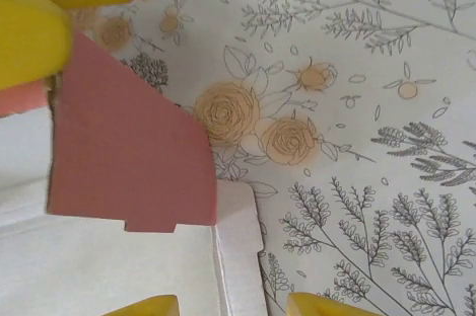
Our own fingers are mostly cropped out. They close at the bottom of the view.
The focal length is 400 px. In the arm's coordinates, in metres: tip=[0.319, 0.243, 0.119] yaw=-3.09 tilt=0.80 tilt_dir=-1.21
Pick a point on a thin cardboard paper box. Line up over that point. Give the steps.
Thin cardboard paper box: at (23, 273)
Going straight down, the gripper lands at: (298, 300)
Offset right in the picture ≈ -0.166 m
Offset up in the picture ≈ 0.017 m
Picture right, in the arm's axes = (cos(yaw), sin(yaw)) = (cos(-3.09), sin(-3.09)) = (-0.999, -0.052)
Picture up, in the arm's axes = (-sin(yaw), cos(yaw)) = (0.052, -0.999)
Move = offset right × picture right + offset up × picture up = -0.166 × (-0.999, -0.052) + 0.017 × (0.052, -0.999) = (0.167, -0.008) m
Target = tip + move = (0.319, 0.243) + (0.167, -0.008) = (0.486, 0.235) m
Length of the move = √(0.167² + (-0.008)²) = 0.167 m
Lined up already (within 0.02 m)? 0.167 ≥ 0.02, so no
